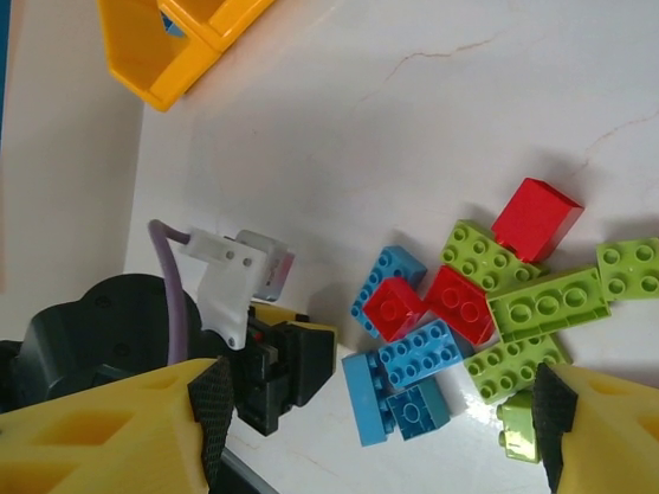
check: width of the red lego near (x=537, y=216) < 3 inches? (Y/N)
Y
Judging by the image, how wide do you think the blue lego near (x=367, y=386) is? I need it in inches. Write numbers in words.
One inch
